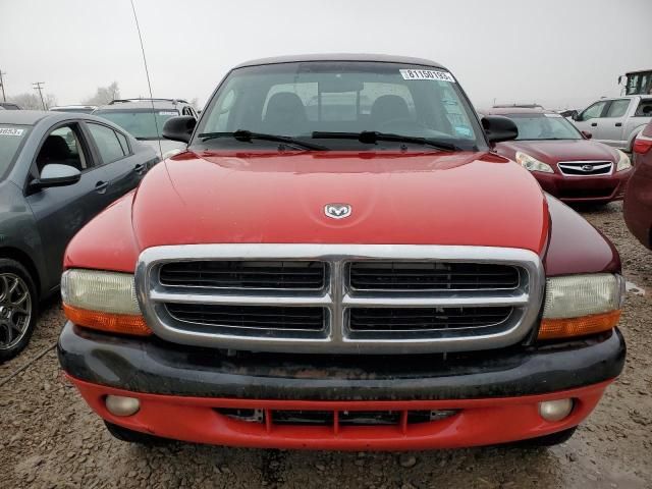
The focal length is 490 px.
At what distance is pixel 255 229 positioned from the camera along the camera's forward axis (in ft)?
5.34

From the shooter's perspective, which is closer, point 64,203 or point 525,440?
point 525,440

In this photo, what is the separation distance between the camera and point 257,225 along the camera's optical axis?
165 cm

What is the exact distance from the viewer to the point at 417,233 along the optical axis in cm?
160

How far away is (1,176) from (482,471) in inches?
133

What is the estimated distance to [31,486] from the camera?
2.06 metres

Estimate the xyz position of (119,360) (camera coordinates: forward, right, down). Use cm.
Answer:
(166, -70, 39)

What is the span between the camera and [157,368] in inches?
64.0

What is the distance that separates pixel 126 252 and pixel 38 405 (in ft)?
4.91

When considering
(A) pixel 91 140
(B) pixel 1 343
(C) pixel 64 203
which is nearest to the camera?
(B) pixel 1 343

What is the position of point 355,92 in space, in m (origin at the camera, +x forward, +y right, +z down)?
(2.93, 0.17, -0.91)

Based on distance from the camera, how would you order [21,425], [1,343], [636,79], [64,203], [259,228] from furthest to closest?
[636,79] → [64,203] → [1,343] → [21,425] → [259,228]

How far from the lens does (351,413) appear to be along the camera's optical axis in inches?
66.4

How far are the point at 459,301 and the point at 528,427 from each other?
1.73 feet

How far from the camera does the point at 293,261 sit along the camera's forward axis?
5.15 ft

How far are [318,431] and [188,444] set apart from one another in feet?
3.02

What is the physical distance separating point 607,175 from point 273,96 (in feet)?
20.0

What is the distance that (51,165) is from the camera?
11.3ft

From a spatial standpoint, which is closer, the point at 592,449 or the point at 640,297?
the point at 592,449

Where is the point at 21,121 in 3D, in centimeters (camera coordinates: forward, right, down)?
(376, -234, -94)

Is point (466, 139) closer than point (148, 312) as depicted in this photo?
No

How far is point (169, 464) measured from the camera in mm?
2174

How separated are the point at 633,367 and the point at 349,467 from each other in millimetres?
1978
